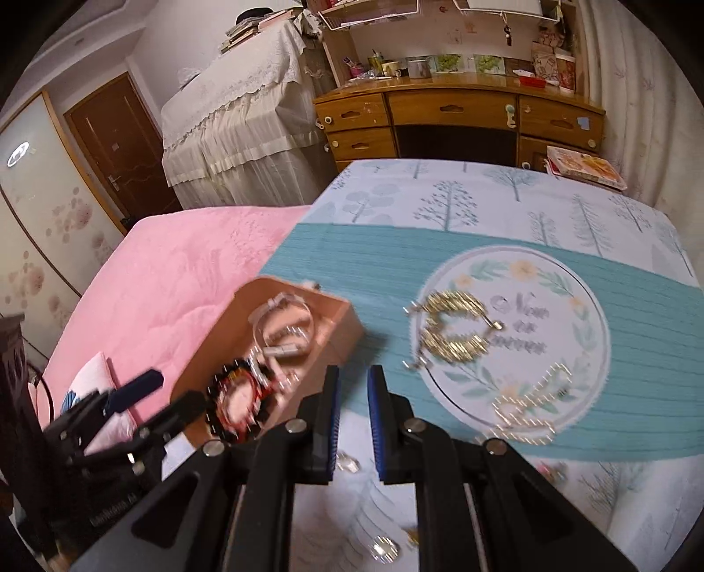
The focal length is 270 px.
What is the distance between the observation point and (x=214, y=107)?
1.109 meters

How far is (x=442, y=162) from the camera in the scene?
0.414 m

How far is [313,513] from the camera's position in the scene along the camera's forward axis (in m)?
0.162

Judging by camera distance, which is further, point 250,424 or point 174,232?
point 174,232

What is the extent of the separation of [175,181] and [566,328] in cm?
242.0

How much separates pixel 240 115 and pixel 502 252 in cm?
141.6

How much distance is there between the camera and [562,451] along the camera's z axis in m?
0.135

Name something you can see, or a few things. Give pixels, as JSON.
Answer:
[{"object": "gold chains", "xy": [453, 334]}]

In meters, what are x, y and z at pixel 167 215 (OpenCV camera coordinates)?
(-0.959, -0.454, 1.097)

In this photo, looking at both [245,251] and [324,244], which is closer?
[324,244]

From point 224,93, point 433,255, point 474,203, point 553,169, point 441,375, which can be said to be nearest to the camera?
point 441,375

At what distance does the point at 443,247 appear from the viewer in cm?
29.2

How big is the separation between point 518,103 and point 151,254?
1510 mm

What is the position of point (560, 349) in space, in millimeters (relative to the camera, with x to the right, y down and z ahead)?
(183, 41, 183)

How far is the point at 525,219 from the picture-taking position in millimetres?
283

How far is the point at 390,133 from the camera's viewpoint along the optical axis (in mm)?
940

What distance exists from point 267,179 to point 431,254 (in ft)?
4.325

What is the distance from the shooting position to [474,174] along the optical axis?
0.369 m
